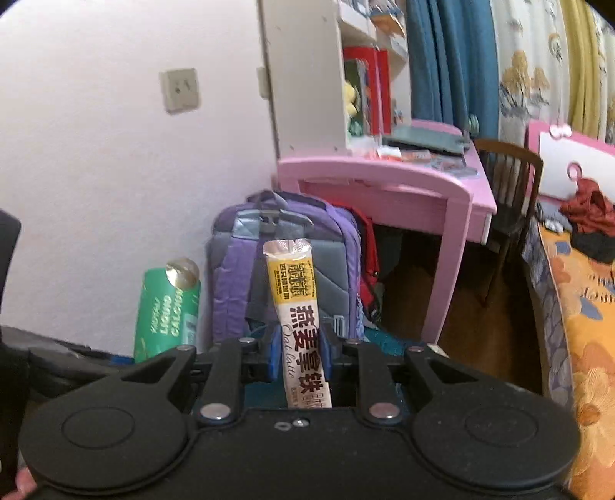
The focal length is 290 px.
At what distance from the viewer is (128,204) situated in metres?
0.415

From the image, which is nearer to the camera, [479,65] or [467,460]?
[467,460]

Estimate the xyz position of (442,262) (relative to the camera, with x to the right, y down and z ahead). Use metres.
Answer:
(0.339, -0.002, 0.636)

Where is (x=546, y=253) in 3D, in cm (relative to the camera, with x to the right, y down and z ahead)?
(107.1, -4.1, 91.1)

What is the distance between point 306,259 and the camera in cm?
12.9

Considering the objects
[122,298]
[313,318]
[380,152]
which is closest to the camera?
[313,318]

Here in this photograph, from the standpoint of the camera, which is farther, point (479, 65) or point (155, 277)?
point (479, 65)

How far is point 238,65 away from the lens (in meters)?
0.539

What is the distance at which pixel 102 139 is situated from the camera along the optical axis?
33.8cm

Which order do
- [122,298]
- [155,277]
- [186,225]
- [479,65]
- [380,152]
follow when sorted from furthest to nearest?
[479,65] → [380,152] → [186,225] → [122,298] → [155,277]

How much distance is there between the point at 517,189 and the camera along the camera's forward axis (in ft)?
3.965

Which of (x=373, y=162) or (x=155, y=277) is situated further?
(x=373, y=162)

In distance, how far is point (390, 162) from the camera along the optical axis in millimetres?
595

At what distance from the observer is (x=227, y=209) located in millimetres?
532

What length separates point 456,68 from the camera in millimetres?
1134

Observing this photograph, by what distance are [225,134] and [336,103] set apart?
10.64 inches

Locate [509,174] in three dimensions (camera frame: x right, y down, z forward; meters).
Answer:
(1.153, -0.494, 1.228)

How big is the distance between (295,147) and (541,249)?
1.175 meters

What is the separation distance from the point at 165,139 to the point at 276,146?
35.8 centimetres

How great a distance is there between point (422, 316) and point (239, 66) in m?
1.233

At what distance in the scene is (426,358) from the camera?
0.083 metres

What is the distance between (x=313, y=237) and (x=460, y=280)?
1299 millimetres

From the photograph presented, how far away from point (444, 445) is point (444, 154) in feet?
3.564
